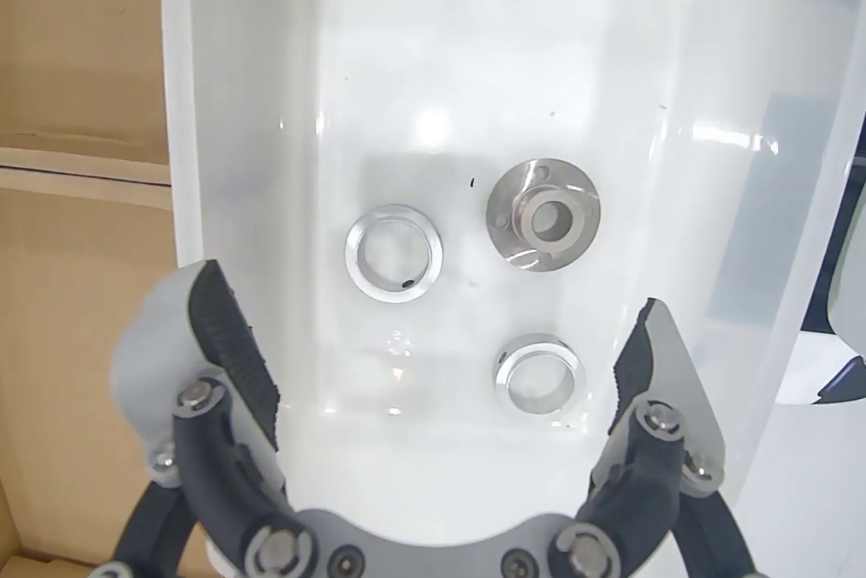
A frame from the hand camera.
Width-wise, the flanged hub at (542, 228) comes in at 54 millimetres.
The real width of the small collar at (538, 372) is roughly 48 millimetres.
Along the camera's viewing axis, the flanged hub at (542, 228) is 193 millimetres out.
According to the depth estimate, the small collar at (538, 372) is 230 millimetres from the camera.
